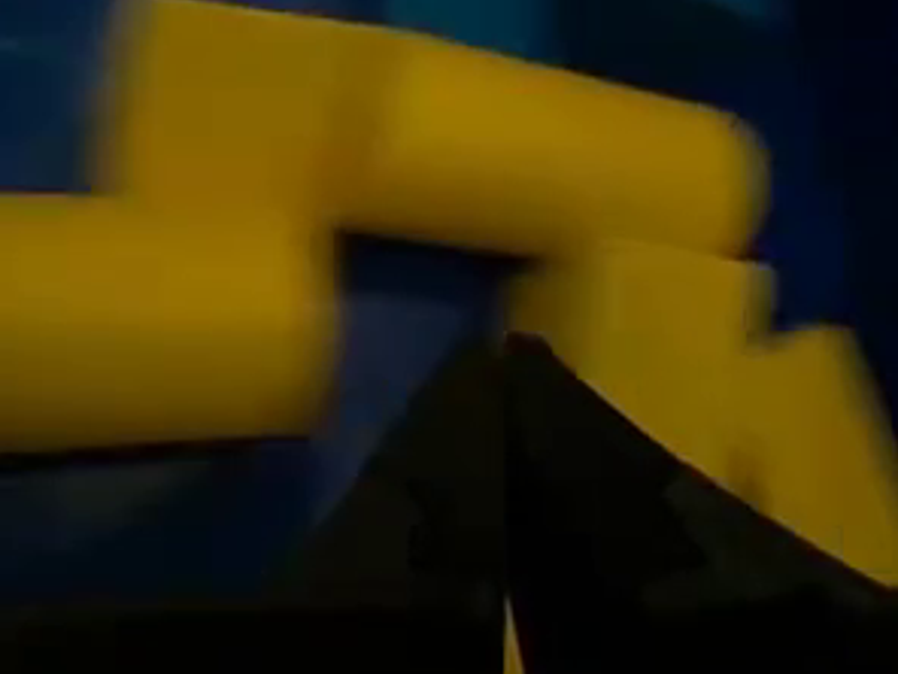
Q: The yellow cylinder located at (523, 156) is how far from the camera in cm? No need to be exact. Spell it out.
A: fourteen centimetres
